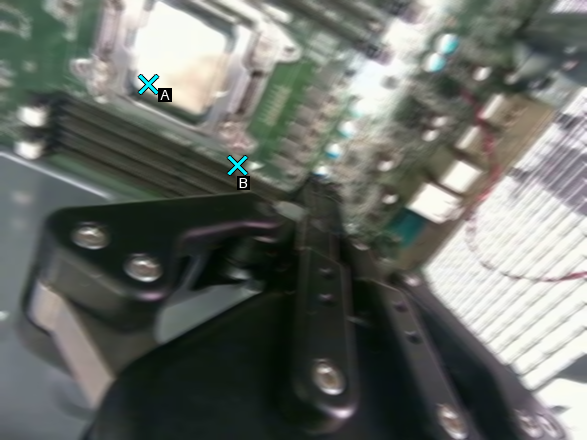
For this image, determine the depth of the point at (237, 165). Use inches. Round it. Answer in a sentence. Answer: I'd estimate 8 inches.
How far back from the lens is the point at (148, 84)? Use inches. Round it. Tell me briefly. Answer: Approximately 7 inches.
